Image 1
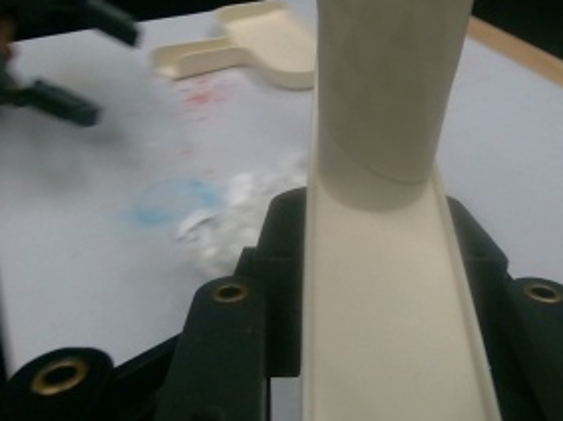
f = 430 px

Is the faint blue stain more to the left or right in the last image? left
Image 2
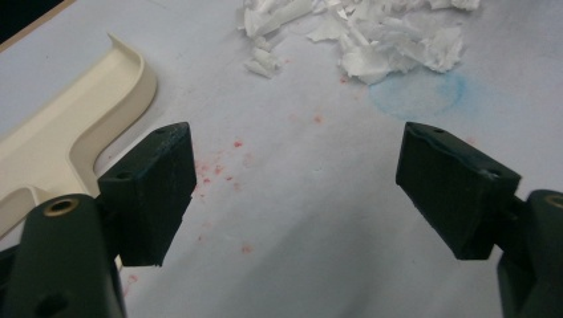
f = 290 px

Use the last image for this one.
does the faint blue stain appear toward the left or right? right
